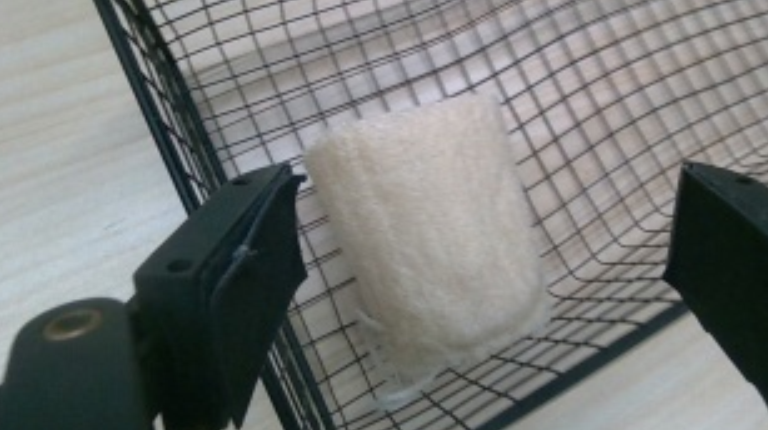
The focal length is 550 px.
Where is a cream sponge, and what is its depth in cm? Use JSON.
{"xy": [429, 226], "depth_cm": 15.0}
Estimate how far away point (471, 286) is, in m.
0.150
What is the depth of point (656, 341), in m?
0.230
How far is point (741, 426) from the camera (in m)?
0.231
